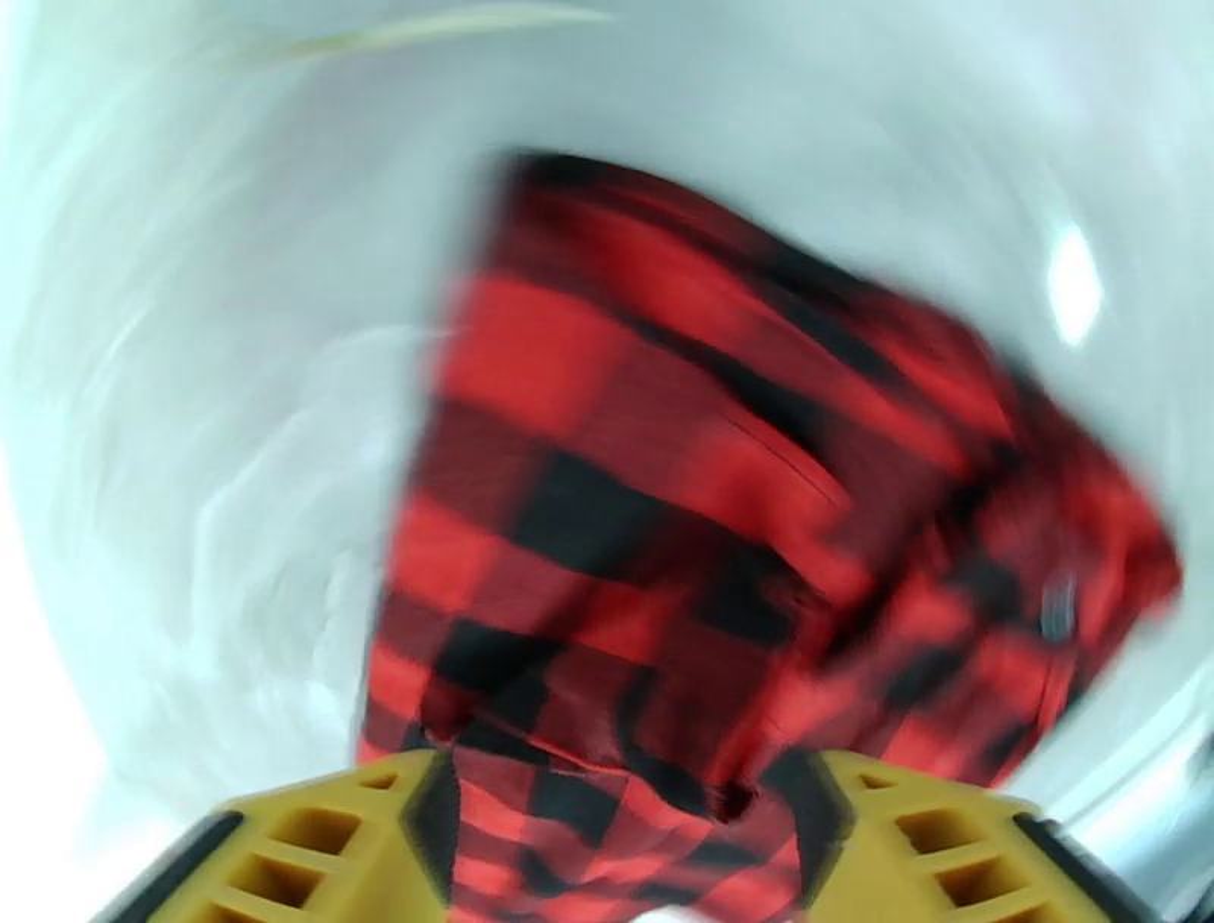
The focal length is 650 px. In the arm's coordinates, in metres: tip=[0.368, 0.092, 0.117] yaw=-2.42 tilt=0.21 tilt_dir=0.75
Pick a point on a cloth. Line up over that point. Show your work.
Cloth: at (739, 513)
Going straight down, the gripper lands at: (707, 486)
Error right in the image ≈ 0.010 m
Error up in the image ≈ -0.007 m
Image right, in the arm's axes = (cos(yaw), sin(yaw)) = (cos(-2.42), sin(-2.42)) = (-0.751, -0.661)
Image up, in the arm's axes = (-sin(yaw), cos(yaw)) = (0.661, -0.751)
Move = error right × image right + error up × image up = 0.010 × (-0.751, -0.661) + (-0.007) × (0.661, -0.751) = (-0.012, -0.001) m
New position = tip + move = (0.368, 0.092) + (-0.012, -0.001) = (0.356, 0.091) m
Distance to move = √((-0.012)² + (-0.001)²) = 0.012 m
Lined up before the move (within 0.02 m)? 0.012 < 0.02, so yes
